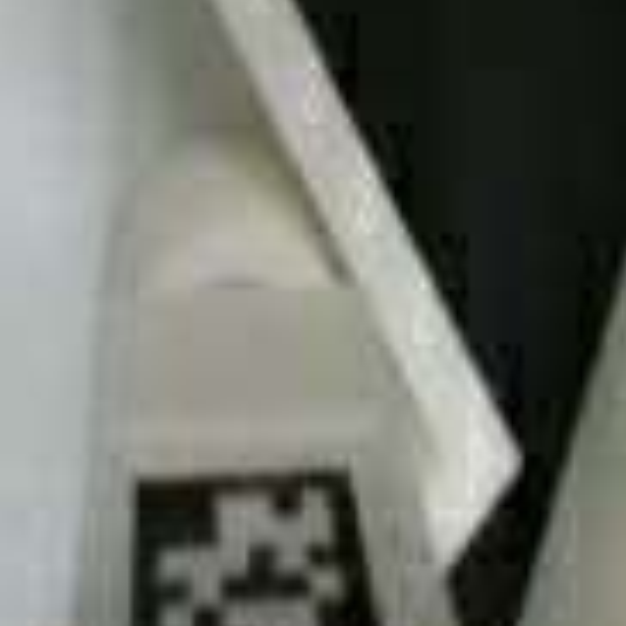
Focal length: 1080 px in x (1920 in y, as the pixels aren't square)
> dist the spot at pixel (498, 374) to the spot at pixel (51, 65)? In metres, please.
0.07 metres
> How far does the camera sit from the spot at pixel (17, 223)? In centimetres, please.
15 centimetres
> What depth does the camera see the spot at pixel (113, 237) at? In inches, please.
6 inches
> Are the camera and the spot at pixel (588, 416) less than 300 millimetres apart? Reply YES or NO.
YES
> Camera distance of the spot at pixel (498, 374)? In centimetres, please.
17 centimetres
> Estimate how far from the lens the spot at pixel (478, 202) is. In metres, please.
0.16 metres
